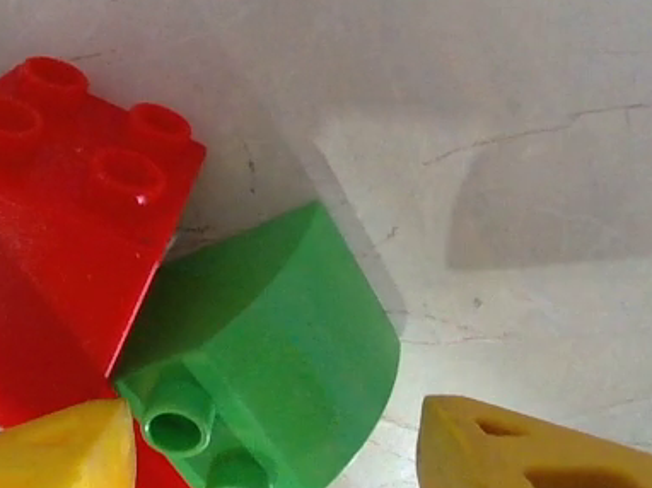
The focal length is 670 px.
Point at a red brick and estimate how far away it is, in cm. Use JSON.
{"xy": [34, 232], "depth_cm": 7.7}
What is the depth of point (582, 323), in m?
0.112
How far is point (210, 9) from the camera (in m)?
0.095
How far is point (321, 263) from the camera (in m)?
0.100
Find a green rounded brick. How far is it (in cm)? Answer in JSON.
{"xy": [280, 342], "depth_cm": 9.2}
